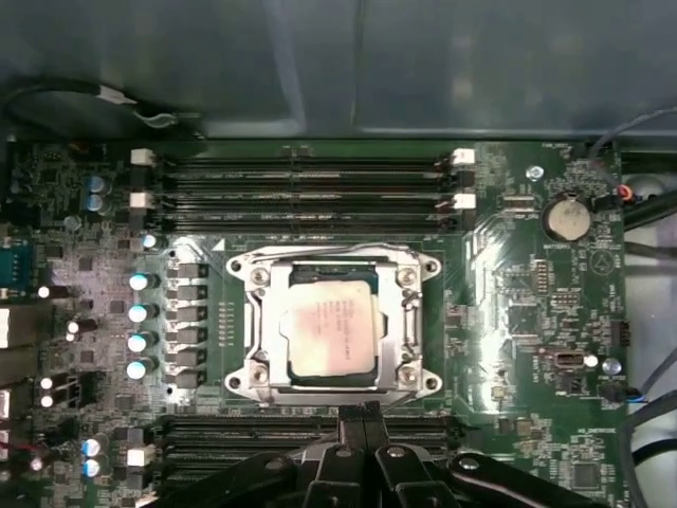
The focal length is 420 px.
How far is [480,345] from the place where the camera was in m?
0.202

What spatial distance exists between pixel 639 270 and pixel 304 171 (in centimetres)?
18.2

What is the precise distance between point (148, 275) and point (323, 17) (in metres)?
0.141

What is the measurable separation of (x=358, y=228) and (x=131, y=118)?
0.373 feet

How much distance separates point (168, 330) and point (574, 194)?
20.6 centimetres

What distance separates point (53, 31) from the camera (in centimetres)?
12.4

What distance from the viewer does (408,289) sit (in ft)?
0.649

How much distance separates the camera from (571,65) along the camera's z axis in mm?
140

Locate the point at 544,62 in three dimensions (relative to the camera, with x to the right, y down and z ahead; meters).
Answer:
(0.069, -0.065, 0.138)

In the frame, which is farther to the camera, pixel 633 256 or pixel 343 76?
pixel 633 256

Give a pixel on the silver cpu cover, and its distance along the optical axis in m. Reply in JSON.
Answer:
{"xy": [401, 319], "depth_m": 0.196}

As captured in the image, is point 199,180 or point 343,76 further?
point 199,180

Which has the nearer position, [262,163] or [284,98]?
[284,98]

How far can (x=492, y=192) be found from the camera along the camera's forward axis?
0.206 m

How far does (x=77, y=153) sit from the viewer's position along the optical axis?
0.678 feet

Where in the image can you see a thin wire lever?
[329,251]

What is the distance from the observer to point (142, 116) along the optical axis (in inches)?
7.21

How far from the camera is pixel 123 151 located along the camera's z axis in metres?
0.207

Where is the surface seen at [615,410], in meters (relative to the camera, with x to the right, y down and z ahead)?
(0.135, 0.073, 0.201)
